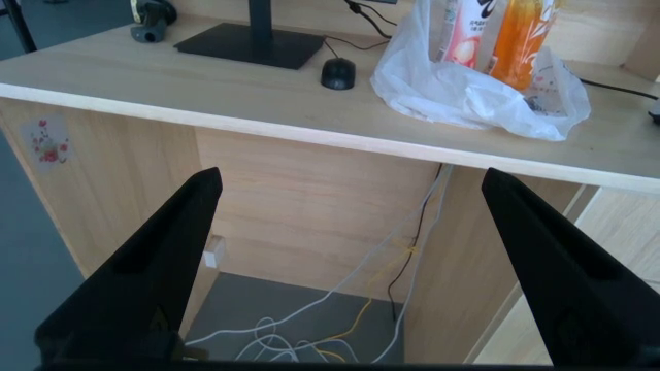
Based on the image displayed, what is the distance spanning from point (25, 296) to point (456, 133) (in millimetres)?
1607

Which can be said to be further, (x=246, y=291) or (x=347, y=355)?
(x=246, y=291)

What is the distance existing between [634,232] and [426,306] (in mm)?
652

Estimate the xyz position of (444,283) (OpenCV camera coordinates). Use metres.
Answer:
(0.285, 0.225, 0.865)

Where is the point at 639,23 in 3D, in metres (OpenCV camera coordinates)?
(0.638, -0.360, 0.712)

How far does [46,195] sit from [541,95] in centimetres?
82.1

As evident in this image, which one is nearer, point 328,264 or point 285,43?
point 285,43

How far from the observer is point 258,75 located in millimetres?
527

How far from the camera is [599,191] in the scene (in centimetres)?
40.2

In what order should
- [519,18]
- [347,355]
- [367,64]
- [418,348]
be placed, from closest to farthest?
[519,18]
[367,64]
[418,348]
[347,355]

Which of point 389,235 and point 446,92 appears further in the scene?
point 389,235

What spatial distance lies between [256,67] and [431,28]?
0.919 feet

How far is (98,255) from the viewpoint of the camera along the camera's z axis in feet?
2.36

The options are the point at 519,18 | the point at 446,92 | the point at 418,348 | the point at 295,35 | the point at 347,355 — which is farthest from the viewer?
the point at 347,355

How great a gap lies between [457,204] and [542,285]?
31.41 inches

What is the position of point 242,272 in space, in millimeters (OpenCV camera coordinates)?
(-362, 314, 1383)

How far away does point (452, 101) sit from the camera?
41.5cm

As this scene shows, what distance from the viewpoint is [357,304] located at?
1310 millimetres

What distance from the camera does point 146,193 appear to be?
2.708 feet

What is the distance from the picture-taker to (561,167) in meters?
0.39

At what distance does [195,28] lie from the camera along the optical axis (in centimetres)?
70.6

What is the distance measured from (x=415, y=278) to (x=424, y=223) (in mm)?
240

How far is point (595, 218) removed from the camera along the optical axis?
0.43 meters
